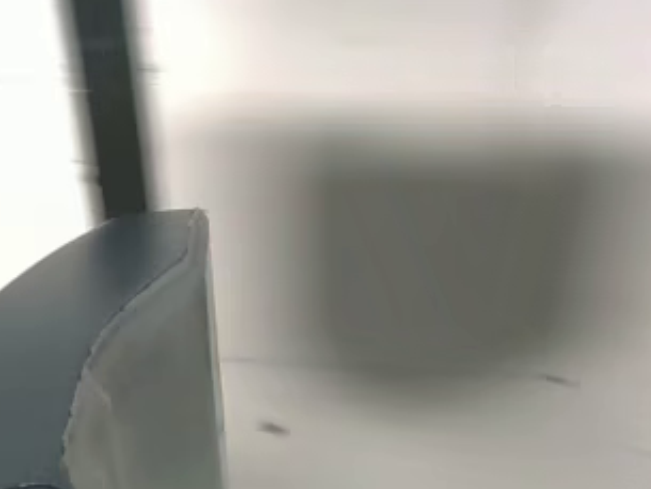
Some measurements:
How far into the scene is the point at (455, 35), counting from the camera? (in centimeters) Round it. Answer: roughly 21 centimeters
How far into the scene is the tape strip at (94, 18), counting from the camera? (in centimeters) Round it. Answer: roughly 21 centimeters
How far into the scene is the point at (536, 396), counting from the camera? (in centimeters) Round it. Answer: roughly 27 centimeters
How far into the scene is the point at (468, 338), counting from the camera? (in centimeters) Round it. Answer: roughly 26 centimeters
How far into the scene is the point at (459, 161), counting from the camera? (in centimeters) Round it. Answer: roughly 23 centimeters
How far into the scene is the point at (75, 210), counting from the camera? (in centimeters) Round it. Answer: roughly 24 centimeters
